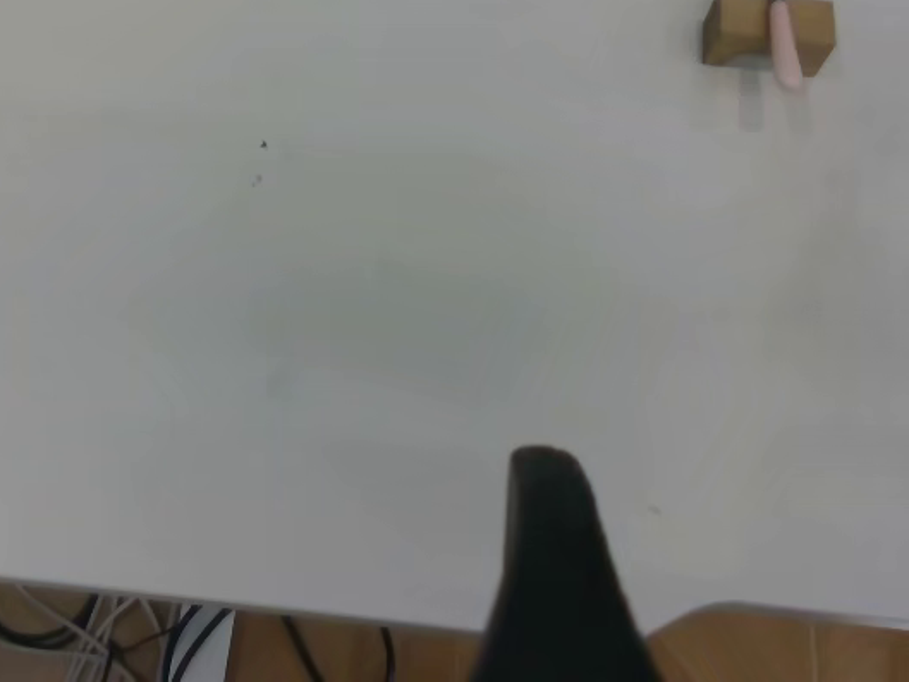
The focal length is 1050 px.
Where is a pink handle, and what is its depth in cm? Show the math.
Location: (784, 54)
Opposite edges: (773, 0), (791, 88)
Span in the image = √((791 - 773)² + (88 - 0)²) = 90 px
Physical span ≈ 4.9 cm
Distance from the camera = focal length × physical span / span in the image = 1050 × 4.9 / 90 = 57.2 cm
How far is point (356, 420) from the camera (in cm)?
48.4
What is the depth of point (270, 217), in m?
0.53
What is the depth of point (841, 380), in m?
0.50
